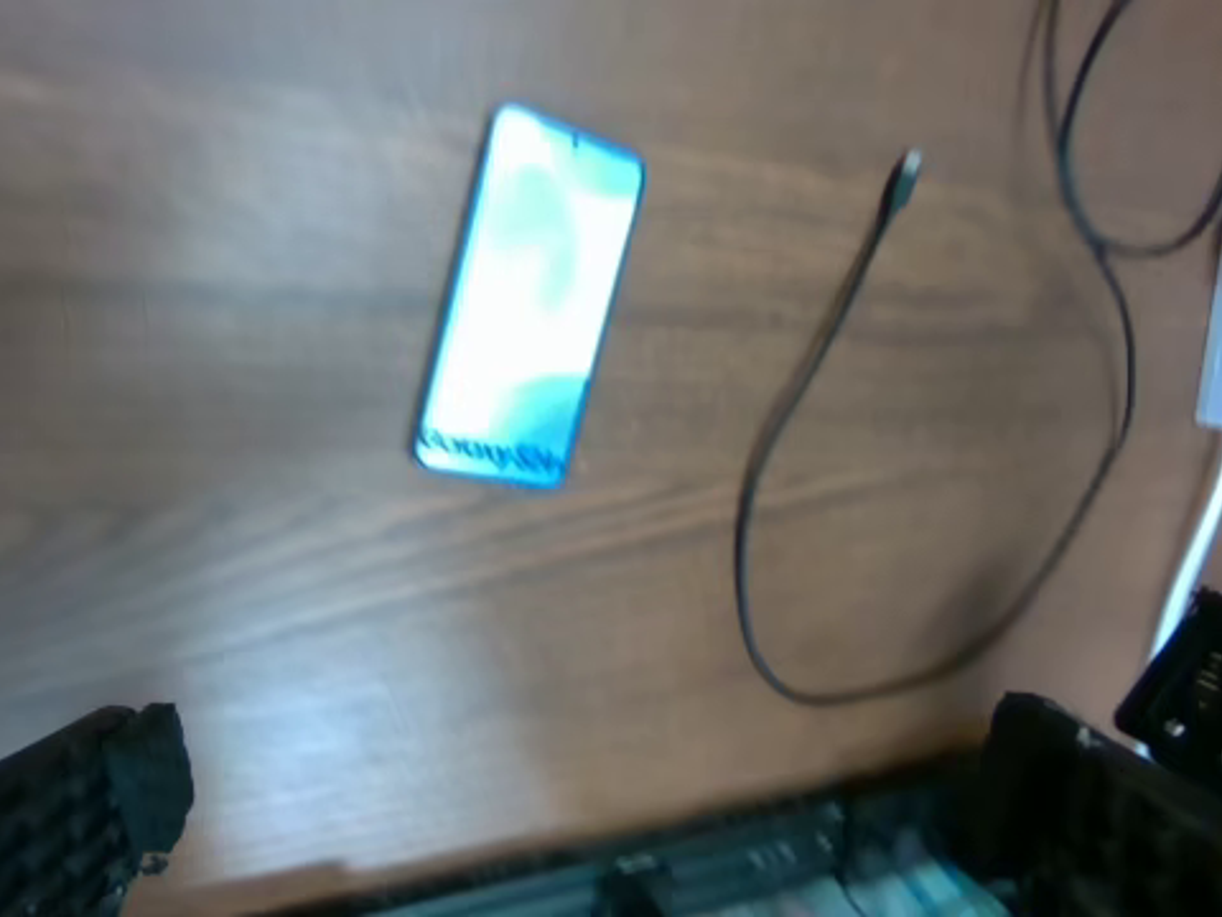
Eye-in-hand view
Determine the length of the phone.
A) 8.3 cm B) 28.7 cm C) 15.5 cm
C
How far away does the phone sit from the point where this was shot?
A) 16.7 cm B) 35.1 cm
B
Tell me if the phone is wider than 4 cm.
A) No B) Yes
B
